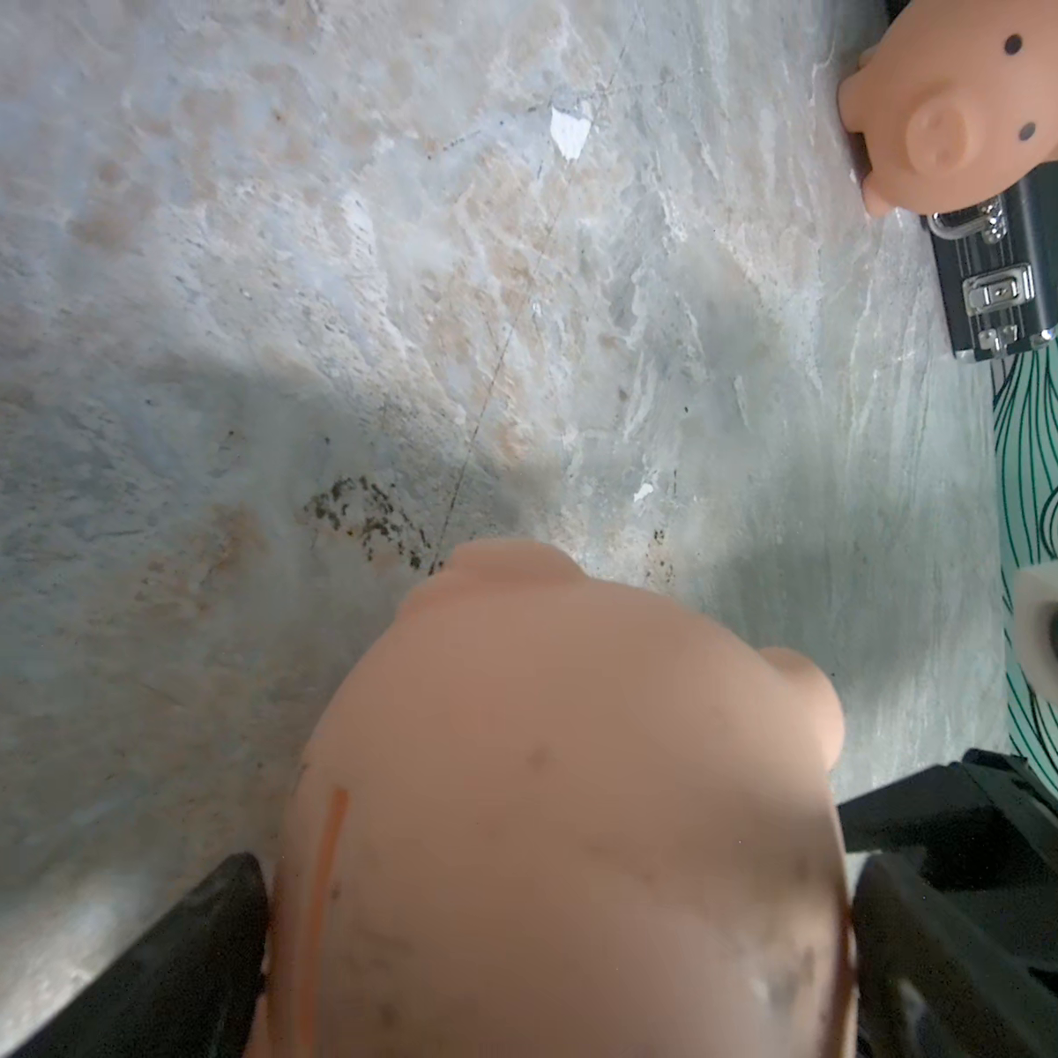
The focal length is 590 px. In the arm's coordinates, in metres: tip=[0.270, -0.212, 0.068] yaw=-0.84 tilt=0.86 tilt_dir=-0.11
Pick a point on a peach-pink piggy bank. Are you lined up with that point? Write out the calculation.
Peach-pink piggy bank: pixel (971, 100)
Going straight down, the gripper lands at: (550, 875)
Offset right in the picture ≈ 0.273 m
Offset up in the picture ≈ 0.263 m
Picture right, in the arm's axes = (cos(yaw), sin(yaw)) = (cos(-0.84), sin(-0.84)) = (0.667, -0.745)
Picture up, in the arm's axes = (-sin(yaw), cos(yaw)) = (0.745, 0.667)
Move = offset right · picture right + offset up · picture up = 0.273 · (0.667, -0.745) + 0.263 · (0.745, 0.667) = (0.378, -0.028) m
Goal = tip + move = (0.270, -0.212) + (0.378, -0.028) = (0.648, -0.240) m
Length of the move = √(0.378² + (-0.028)²) = 0.379 m
Lined up (within 0.02 m)? 0.379 ≥ 0.02, so no
